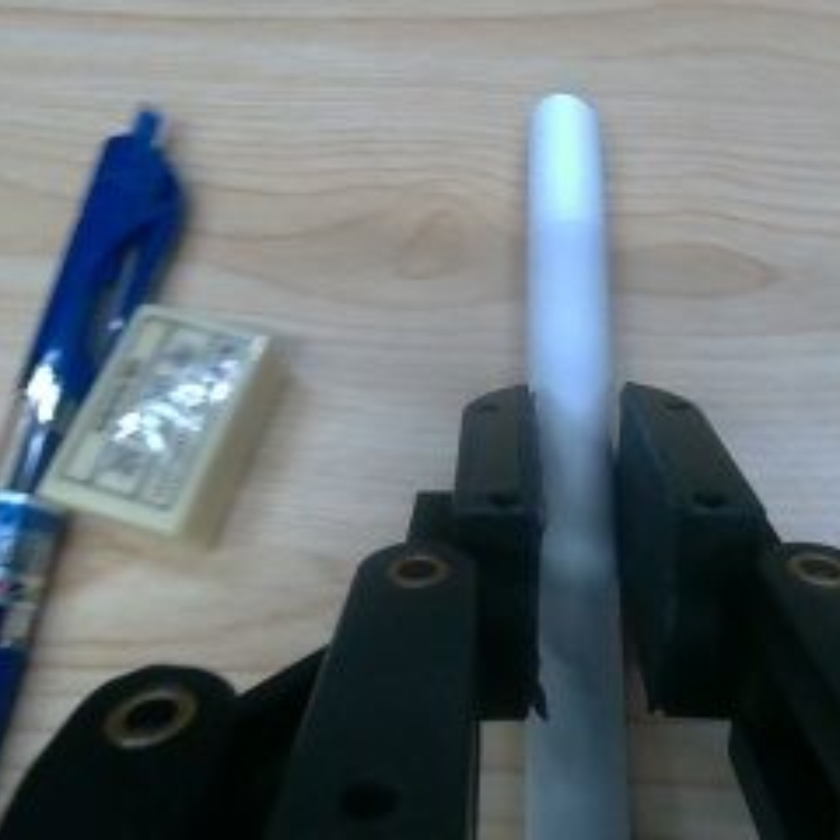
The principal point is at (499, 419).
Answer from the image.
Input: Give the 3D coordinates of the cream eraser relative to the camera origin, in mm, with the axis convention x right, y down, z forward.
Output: (-47, 0, 107)
